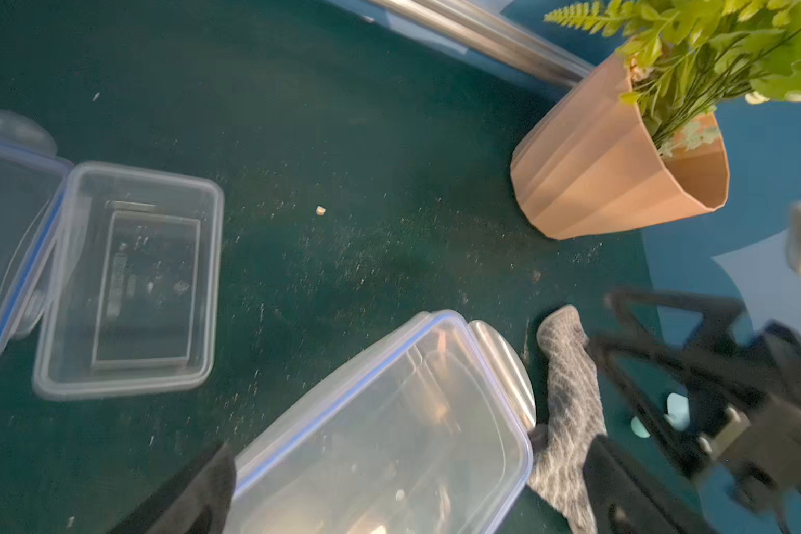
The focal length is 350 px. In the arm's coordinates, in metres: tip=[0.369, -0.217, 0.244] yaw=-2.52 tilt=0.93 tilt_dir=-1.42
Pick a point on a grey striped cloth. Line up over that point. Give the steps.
Grey striped cloth: pixel (568, 396)
Where the gripper would land: (263, 395)
Error right in the picture ≈ 0.306 m
Error up in the picture ≈ -0.010 m
Picture right, in the arm's axes = (cos(yaw), sin(yaw)) = (cos(-2.52), sin(-2.52)) = (-0.813, -0.582)
Picture up, in the arm's axes = (-sin(yaw), cos(yaw)) = (0.582, -0.813)
Move = error right * picture right + error up * picture up = 0.306 * (-0.813, -0.582) + (-0.010) * (0.582, -0.813) = (-0.255, -0.170) m
New position = tip + move = (0.369, -0.217) + (-0.255, -0.170) = (0.114, -0.387) m
Distance to move = sqrt((-0.255)^2 + (-0.170)^2) = 0.306 m
Lined up already (within 0.02 m)? 0.306 >= 0.02, so no
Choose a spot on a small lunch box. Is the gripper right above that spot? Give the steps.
Small lunch box: pixel (131, 283)
Where the gripper would land: (263, 395)
Error right in the picture ≈ -0.099 m
Error up in the picture ≈ 0.075 m
Picture right, in the arm's axes = (cos(yaw), sin(yaw)) = (cos(-2.52), sin(-2.52)) = (-0.813, -0.582)
Picture up, in the arm's axes = (-sin(yaw), cos(yaw)) = (0.582, -0.813)
Move = error right * picture right + error up * picture up = -0.099 * (-0.813, -0.582) + 0.075 * (0.582, -0.813) = (0.124, -0.003) m
New position = tip + move = (0.369, -0.217) + (0.124, -0.003) = (0.493, -0.220) m
Distance to move = sqrt(0.124^2 + (-0.003)^2) = 0.124 m
Lined up (within 0.02 m)? 0.124 >= 0.02, so no
